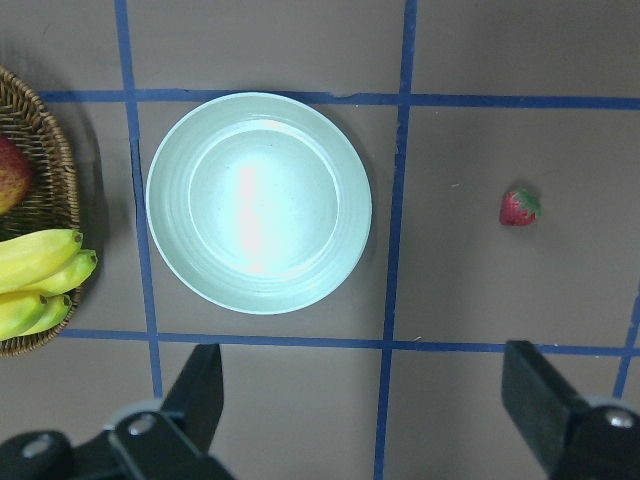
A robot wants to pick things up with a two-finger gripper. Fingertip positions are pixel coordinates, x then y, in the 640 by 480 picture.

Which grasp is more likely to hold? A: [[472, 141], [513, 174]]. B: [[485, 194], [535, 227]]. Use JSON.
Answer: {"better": "B", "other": "misses"}

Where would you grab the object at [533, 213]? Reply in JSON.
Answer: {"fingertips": [[479, 224], [555, 189]]}

